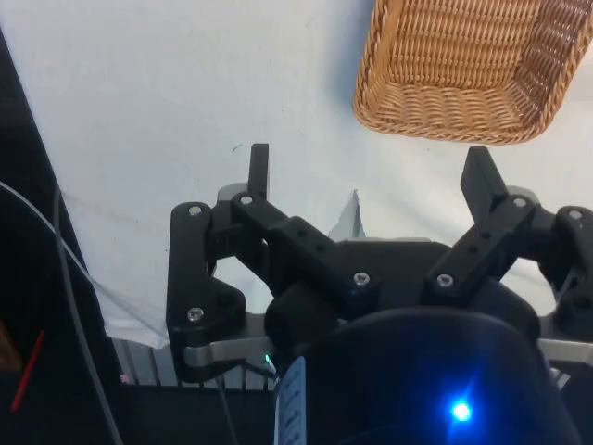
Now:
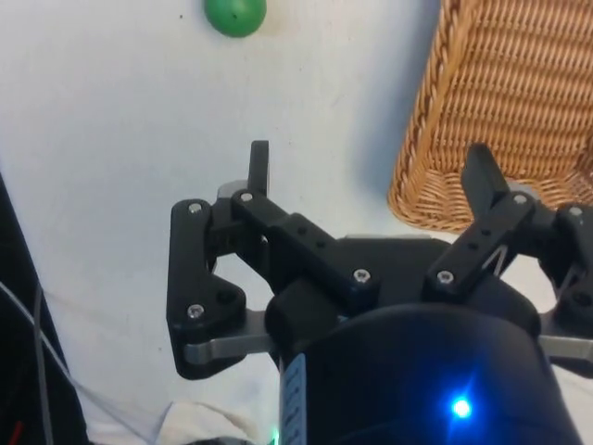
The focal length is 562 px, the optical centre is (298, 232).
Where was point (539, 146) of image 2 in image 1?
[481, 60]
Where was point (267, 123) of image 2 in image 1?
[251, 43]
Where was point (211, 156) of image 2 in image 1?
[204, 73]
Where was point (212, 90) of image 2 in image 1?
[203, 13]
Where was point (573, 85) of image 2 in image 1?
[506, 5]
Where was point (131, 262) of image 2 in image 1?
[138, 171]
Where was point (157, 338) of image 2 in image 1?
[163, 240]
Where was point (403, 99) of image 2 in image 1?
[366, 19]
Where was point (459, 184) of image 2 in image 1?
[414, 94]
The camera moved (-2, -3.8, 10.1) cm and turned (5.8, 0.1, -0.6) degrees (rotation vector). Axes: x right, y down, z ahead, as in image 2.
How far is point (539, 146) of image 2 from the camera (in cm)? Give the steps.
Same point in image 1: (481, 60)
Lens distortion: small
With the camera's turn undone = (481, 60) rotated by (-5.8, -0.1, 0.6) degrees = (477, 122)
Parallax in x = 477 - 539 = -62 px
Pixels from centre = 477 - 298 = 179 px
Depth = (focal length * move right - pixels from centre * move ahead) / parallax = (562 * (-2) - 179 * 10.1) / (-62) = (-1124 - 1807.9) / (-62) = -2931.9 / (-62) = 47.3 cm
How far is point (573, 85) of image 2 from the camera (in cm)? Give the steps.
Same point in image 1: (506, 5)
Lens distortion: small
With the camera's turn undone = (506, 5) rotated by (-5.8, -0.1, 0.6) degrees = (500, 71)
Parallax in x = 500 - 573 = -73 px
Pixels from centre = 500 - 298 = 202 px
Depth = (focal length * move right - pixels from centre * move ahead) / parallax = (562 * (-2) - 202 * 10.1) / (-73) = (-1124 - 2040.2) / (-73) = -3164.2 / (-73) = 43.3 cm
